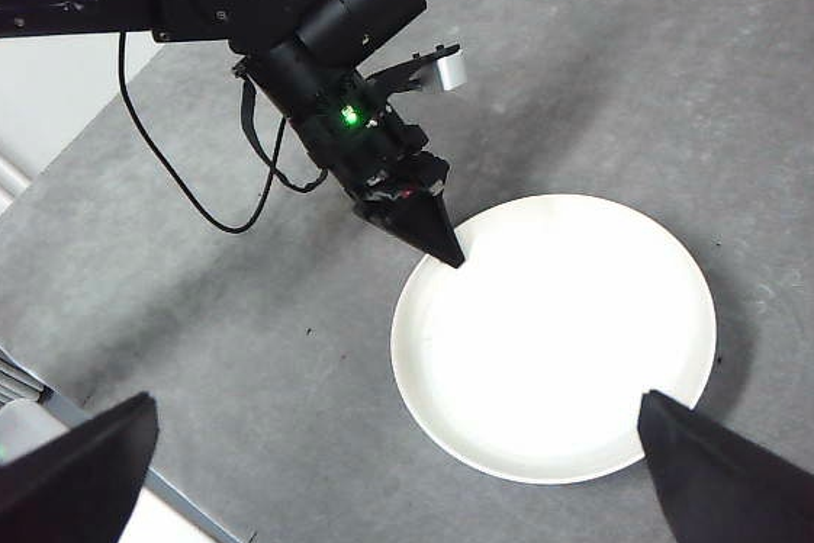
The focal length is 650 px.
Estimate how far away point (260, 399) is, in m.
0.508
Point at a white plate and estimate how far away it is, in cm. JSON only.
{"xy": [578, 308], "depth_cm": 44.9}
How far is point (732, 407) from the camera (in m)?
0.391
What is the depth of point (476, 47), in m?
0.644
